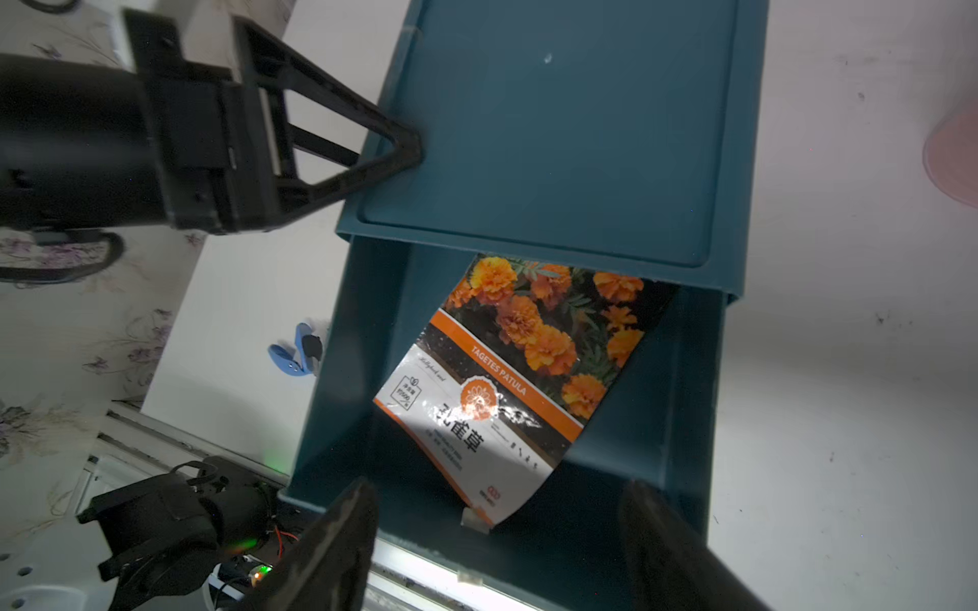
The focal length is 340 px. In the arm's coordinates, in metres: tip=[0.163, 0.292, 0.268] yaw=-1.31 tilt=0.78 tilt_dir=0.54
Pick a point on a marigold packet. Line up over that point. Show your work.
Marigold packet: at (494, 391)
Where the gripper would land: (538, 455)
Offset right in the image: about -0.025 m
Offset up in the image: about 0.033 m
Image right, in the arm's axes = (cos(yaw), sin(yaw)) = (cos(-1.31), sin(-1.31)) = (0.258, -0.966)
Image up, in the arm's axes = (-sin(yaw), cos(yaw)) = (0.966, 0.258)
Move = offset right * image right + offset up * image up = -0.025 * (0.258, -0.966) + 0.033 * (0.966, 0.258) = (0.025, 0.033) m
Target = tip + move = (0.163, 0.292) + (0.025, 0.033) = (0.188, 0.325) m
Distance to move = sqrt(0.025^2 + 0.033^2) = 0.041 m
Lined up already (within 0.02 m)? 0.041 >= 0.02, so no
